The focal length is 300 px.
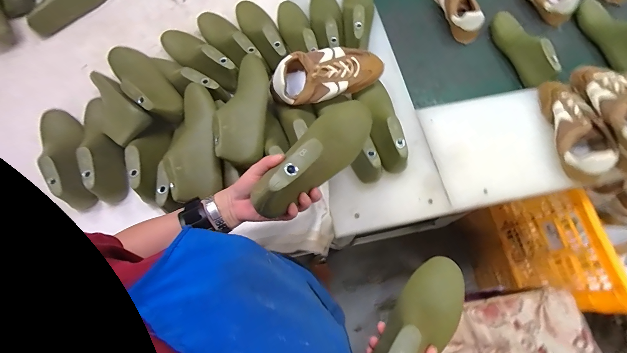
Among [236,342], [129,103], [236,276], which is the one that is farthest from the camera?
[129,103]

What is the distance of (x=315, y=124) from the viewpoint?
0.455m

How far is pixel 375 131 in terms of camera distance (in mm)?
597

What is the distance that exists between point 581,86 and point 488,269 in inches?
36.89

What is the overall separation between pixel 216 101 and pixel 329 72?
0.247 metres

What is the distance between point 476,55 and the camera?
837mm

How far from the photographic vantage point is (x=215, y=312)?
228 mm

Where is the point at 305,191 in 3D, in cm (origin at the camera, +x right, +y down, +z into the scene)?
(-1.1, 2.0, 40.9)

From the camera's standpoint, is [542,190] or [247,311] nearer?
[247,311]

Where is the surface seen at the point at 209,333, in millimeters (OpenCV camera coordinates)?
(-74, 112, 215)

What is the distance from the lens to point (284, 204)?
1.261ft

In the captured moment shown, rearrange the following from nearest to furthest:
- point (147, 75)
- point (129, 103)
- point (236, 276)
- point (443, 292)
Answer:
1. point (236, 276)
2. point (443, 292)
3. point (129, 103)
4. point (147, 75)

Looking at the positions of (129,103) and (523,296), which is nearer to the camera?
(129,103)

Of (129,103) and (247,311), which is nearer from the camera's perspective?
(247,311)

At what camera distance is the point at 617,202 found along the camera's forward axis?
99.4 cm

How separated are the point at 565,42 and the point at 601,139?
423 mm

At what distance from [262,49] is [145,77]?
0.264 m

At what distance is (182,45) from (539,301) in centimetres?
105.1

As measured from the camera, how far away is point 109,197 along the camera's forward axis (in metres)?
0.611

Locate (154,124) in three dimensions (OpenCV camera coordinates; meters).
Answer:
(-0.320, -0.105, 0.609)

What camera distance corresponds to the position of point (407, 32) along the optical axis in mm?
891

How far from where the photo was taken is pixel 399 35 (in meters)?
0.895

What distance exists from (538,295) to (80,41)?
51.21 inches
